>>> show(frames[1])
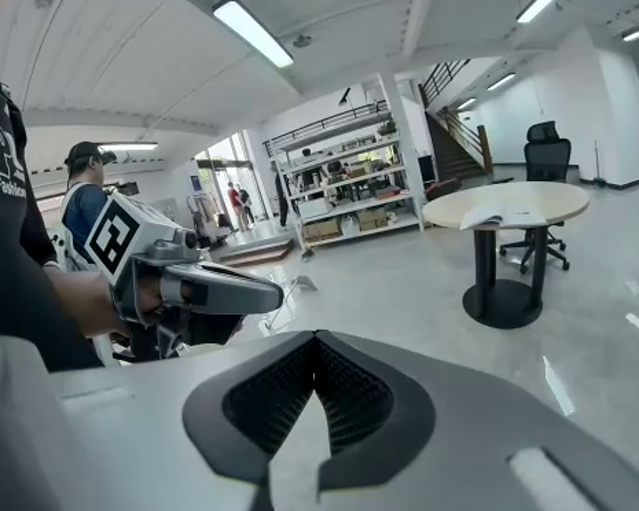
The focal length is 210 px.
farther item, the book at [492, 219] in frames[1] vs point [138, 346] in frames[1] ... the book at [492, 219] in frames[1]
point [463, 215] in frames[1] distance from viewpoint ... 3.0 ft
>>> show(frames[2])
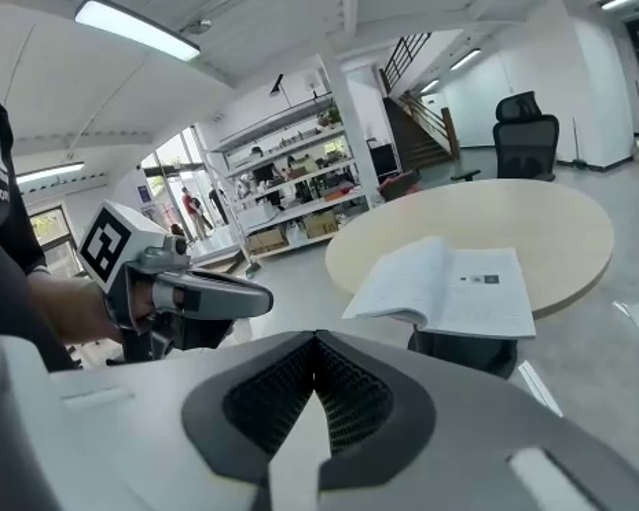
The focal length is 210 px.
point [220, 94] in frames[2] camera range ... 8.1 ft
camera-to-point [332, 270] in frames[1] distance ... 8.5 ft
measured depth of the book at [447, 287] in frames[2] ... 1.2 ft
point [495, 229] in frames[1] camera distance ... 2.3 ft
